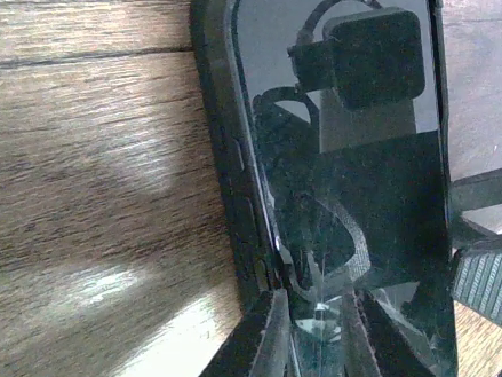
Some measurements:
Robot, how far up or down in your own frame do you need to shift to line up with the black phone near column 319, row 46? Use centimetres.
I'd say 5.1 cm up.
